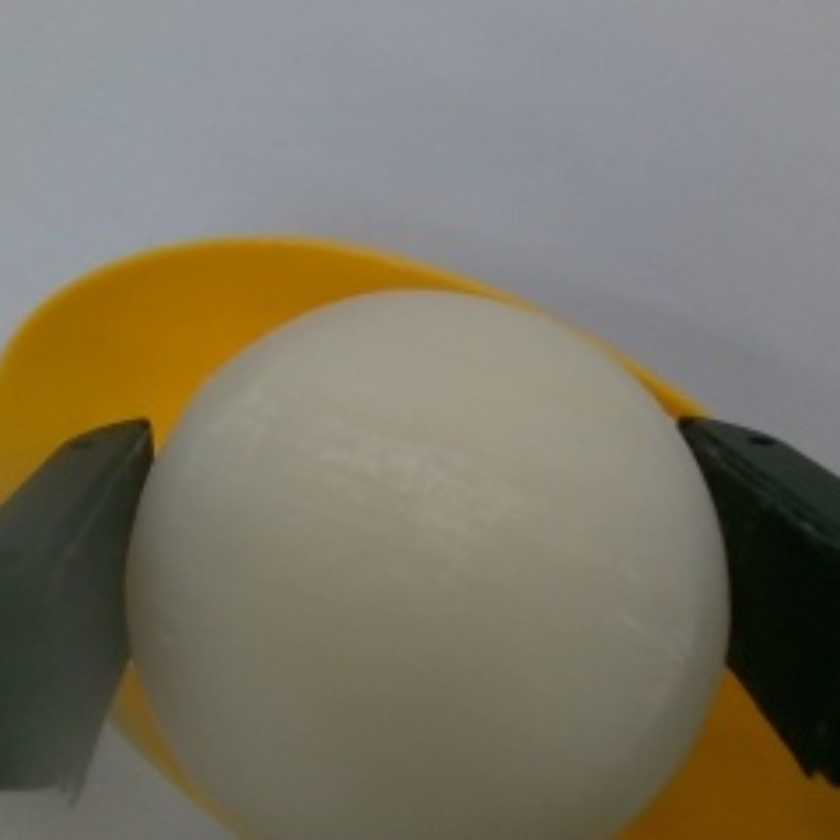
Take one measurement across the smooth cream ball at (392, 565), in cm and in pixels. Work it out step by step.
Real size ≈ 5.9 cm
Opposite edges: (131, 565), (722, 565)
Size in pixels = 722 − 131 = 591 px
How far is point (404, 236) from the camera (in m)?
0.173
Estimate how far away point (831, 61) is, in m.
0.171
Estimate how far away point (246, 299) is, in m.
0.126
